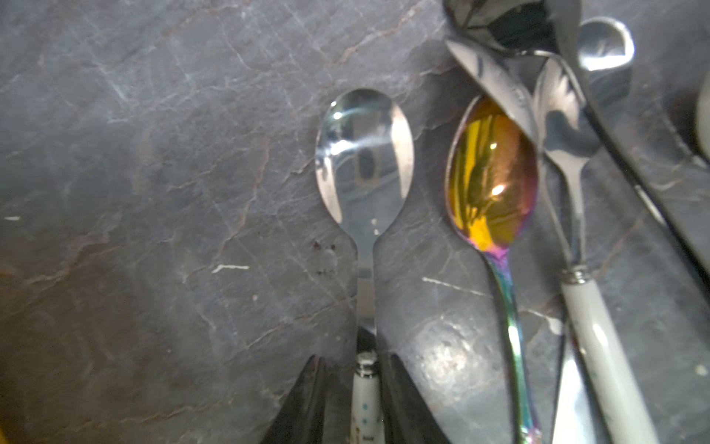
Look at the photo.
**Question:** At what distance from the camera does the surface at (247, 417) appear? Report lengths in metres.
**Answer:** about 0.097 metres

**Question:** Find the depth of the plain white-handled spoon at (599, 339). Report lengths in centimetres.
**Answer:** about 8.6 centimetres

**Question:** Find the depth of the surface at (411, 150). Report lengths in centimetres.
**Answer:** about 10.1 centimetres

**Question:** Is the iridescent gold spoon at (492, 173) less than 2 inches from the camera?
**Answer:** no

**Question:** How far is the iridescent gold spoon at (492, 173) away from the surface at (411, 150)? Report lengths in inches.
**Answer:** about 1.2 inches

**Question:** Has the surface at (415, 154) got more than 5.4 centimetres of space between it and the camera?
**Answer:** yes

